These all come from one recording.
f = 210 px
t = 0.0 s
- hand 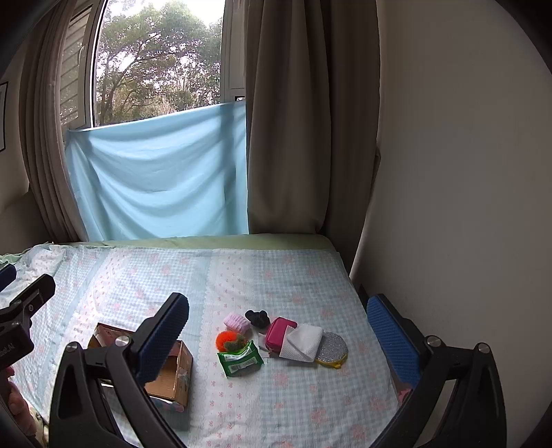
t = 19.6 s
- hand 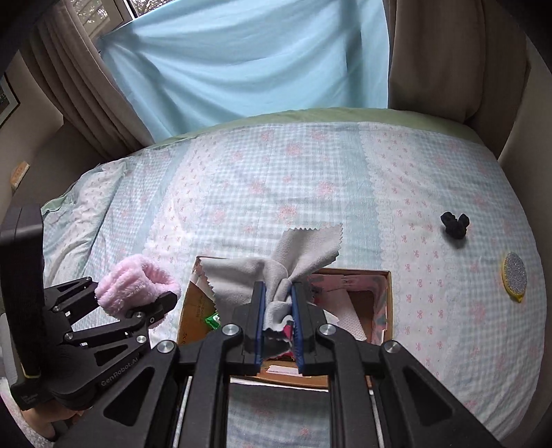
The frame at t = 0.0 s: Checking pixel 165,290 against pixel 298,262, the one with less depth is pixel 165,290.
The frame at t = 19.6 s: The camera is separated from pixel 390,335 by 22.0 cm.
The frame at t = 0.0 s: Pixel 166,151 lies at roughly 91.8 cm from the camera.
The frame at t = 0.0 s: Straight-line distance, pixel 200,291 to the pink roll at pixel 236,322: 21.1 cm.
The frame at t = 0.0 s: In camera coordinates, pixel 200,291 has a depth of 68.7 cm.
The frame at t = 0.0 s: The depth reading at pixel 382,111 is 65.9 cm.
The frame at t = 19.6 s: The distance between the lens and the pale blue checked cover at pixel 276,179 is 50.0 cm.
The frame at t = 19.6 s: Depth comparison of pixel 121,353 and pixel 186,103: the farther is pixel 186,103.
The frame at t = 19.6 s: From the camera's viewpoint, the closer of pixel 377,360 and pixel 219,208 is pixel 377,360.
